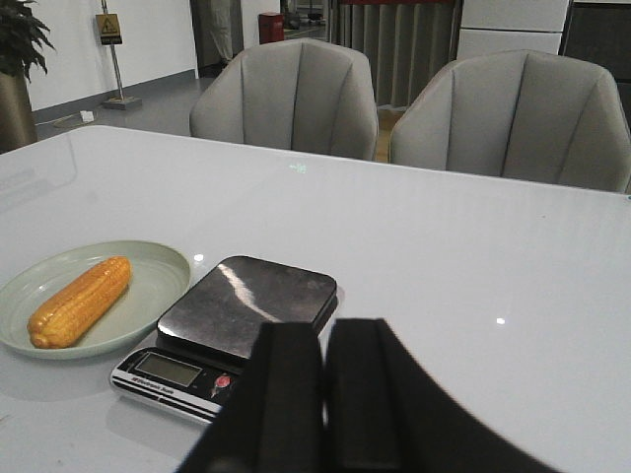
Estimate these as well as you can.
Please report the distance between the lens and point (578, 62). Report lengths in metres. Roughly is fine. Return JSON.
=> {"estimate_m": 1.03}
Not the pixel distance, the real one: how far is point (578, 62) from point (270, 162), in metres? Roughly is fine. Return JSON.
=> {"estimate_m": 0.68}
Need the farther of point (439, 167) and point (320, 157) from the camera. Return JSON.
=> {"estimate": "point (439, 167)"}
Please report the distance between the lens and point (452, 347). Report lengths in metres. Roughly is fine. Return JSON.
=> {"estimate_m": 0.47}
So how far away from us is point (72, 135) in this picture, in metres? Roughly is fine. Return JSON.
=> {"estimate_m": 1.08}
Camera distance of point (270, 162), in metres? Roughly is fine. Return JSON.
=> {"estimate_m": 0.92}
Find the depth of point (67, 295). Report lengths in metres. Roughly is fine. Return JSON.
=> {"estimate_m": 0.47}
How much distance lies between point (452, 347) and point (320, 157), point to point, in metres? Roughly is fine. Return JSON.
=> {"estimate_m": 0.55}
